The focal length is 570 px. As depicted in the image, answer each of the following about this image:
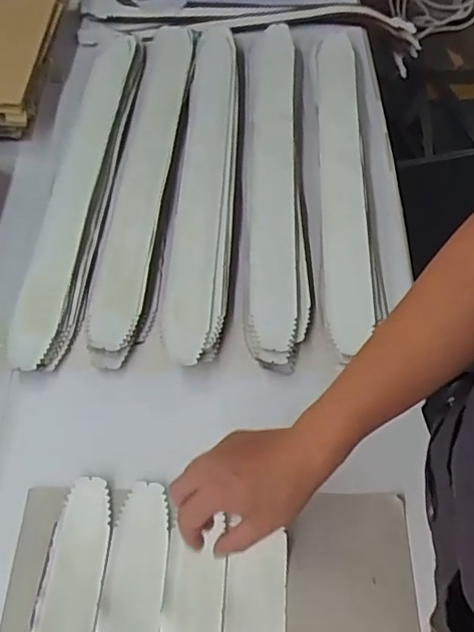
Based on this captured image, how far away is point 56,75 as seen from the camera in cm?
83.6

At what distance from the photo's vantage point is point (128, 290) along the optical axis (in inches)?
25.72

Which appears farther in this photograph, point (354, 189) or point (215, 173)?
point (215, 173)

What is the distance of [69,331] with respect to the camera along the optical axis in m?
0.632

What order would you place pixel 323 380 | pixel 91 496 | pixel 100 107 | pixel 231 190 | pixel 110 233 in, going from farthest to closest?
pixel 100 107, pixel 231 190, pixel 110 233, pixel 323 380, pixel 91 496

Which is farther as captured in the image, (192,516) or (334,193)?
(334,193)

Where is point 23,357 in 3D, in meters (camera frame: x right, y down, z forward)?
(-0.232, 0.045, 0.618)

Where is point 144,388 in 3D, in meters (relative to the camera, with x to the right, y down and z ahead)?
(-0.096, 0.076, 0.590)

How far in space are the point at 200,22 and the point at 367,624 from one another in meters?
0.880

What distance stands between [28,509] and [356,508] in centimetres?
31.4

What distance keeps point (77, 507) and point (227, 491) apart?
17.8 cm

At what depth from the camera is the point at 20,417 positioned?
0.576 m

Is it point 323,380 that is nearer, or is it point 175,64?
point 323,380

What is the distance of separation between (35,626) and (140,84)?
0.678 m

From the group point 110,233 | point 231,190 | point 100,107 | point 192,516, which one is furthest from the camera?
point 100,107

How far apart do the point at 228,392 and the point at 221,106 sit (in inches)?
20.43

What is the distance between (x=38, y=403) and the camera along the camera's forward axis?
0.582 m

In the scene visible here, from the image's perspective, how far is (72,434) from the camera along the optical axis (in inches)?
22.47

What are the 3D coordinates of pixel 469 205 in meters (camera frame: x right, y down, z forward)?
(0.691, -0.326, 1.701)

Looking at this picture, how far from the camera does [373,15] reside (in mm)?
942

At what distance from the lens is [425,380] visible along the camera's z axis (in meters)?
0.405

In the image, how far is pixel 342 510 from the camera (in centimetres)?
54.1

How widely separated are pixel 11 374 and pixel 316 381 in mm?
321
